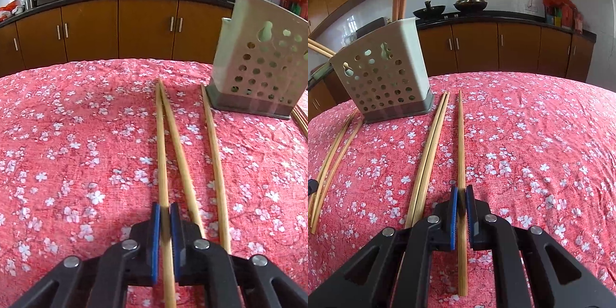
The Euclidean distance from the surface at (213,55) to the worktop located at (43,147) measures 54.1 in.
The range offset of the surface at (44,89) beyond the worktop located at (43,147) is 2.8 in.
Of the surface at (84,178) and the surface at (105,53), the camera is closer to the surface at (84,178).
The surface at (213,55) appears at a camera distance of 47.2 in.
Comparing the surface at (29,119) with the surface at (174,172), the nearer to the camera is the surface at (174,172).
